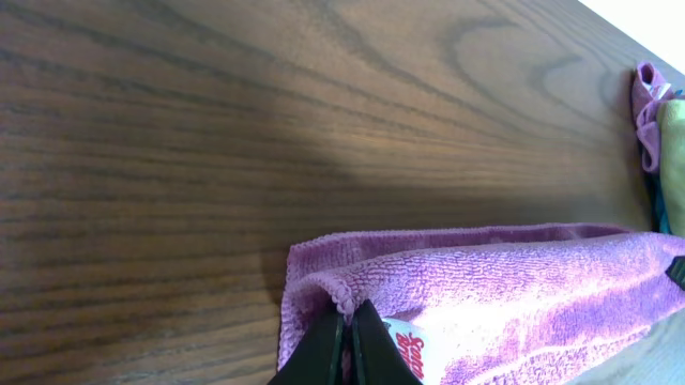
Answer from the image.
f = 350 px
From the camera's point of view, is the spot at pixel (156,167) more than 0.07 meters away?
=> Yes.
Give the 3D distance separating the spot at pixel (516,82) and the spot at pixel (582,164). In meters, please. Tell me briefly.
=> 0.109 meters or so.
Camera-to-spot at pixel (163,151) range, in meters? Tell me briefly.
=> 0.116 meters, roughly.
